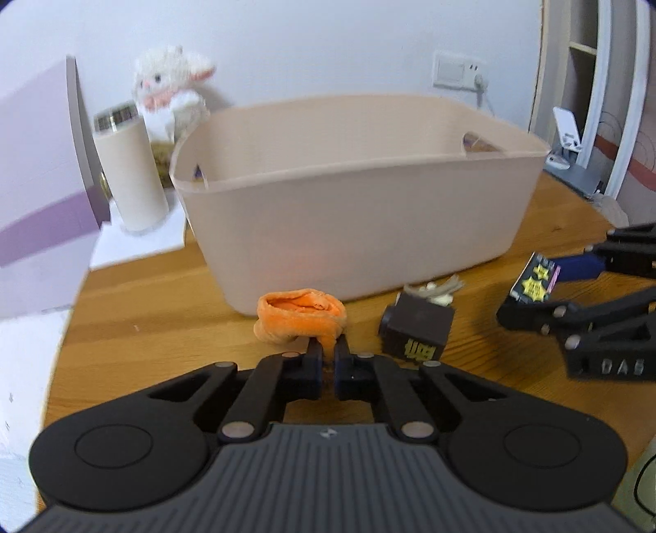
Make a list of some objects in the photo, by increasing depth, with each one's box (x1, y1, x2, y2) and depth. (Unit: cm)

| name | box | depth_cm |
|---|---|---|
| beige plastic bin | [171, 96, 549, 314] | 16.3 |
| small black box | [378, 292, 455, 363] | 18.1 |
| white cylindrical bottle | [94, 102, 169, 232] | 25.7 |
| white paper | [90, 189, 186, 270] | 30.9 |
| white sheep plush toy | [133, 46, 215, 143] | 38.5 |
| white phone stand | [546, 107, 582, 170] | 51.9 |
| white wall socket | [433, 51, 488, 91] | 60.0 |

